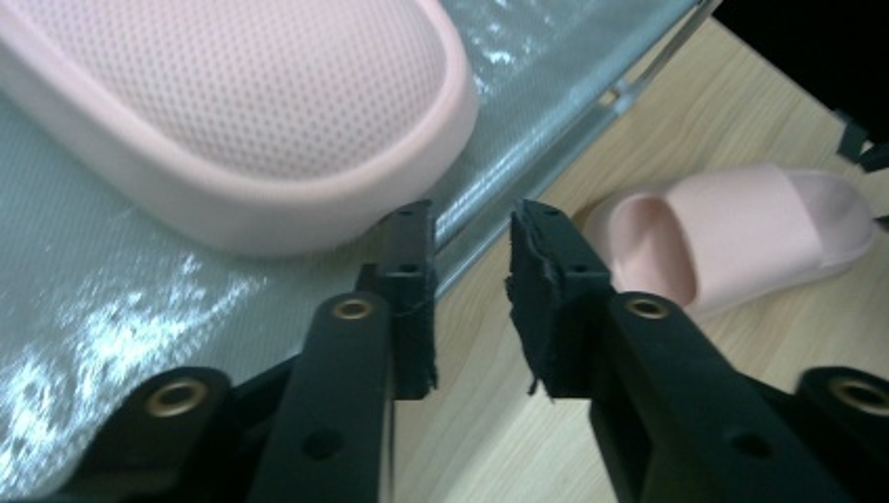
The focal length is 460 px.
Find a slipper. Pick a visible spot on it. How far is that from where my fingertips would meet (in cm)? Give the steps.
Where the fingertips would meet: pixel (464, 232), depth ≈ 10.8 cm
Slipper: pixel (707, 239), depth ≈ 28.5 cm
Forward = object depth − fingertip depth = 28.5 − 10.8 = 17.7 cm
Right of the fingertips ≈ 16.1 cm
Down from the fingertips ≈ -0.3 cm
Distance = √(forward² + right² + down²) = √(17.7² + 16.1² + (-0.3)²) = 23.9 cm
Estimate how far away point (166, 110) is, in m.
0.102
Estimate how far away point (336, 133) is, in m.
0.107
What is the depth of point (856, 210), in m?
0.354
